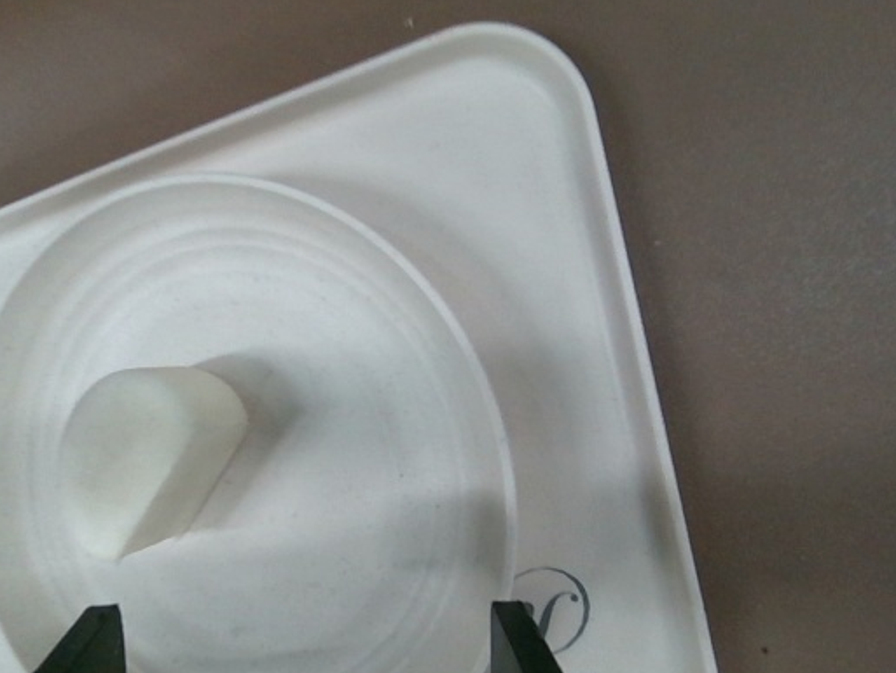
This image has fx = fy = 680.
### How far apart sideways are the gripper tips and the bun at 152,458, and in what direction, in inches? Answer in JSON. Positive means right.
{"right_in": -1.8}

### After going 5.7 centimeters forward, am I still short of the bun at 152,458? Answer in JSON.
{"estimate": false}

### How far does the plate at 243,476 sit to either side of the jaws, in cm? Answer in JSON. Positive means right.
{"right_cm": -2.5}

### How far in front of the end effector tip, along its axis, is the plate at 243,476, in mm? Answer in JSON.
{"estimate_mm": 68}

